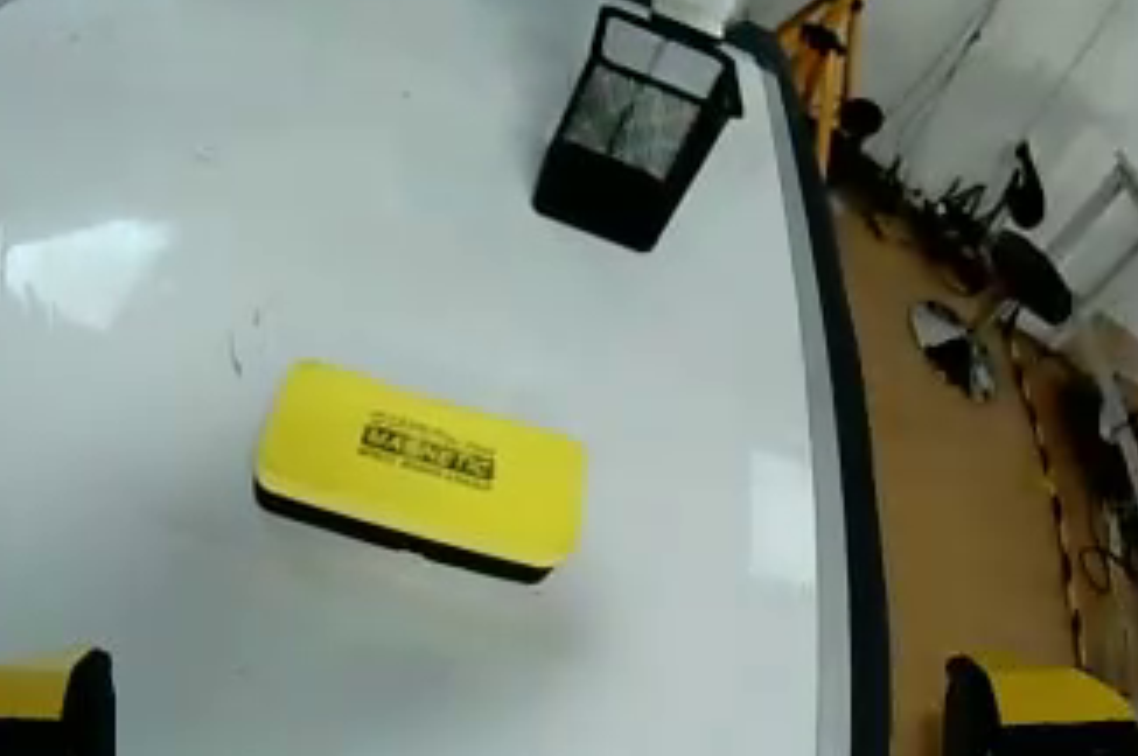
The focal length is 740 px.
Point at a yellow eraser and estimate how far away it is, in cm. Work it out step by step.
Pixel: (365, 460)
Edges: (268, 428), (580, 522)
Apparent size = √((580 - 268)² + (522 - 428)²) = 326 px
Real size ≈ 10.9 cm
Depth = focal length · real size / apparent size = 740 · 10.9 / 326 = 24.7 cm
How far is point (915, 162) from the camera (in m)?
2.397
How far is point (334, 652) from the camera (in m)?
0.214
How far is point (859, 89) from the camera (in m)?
2.259
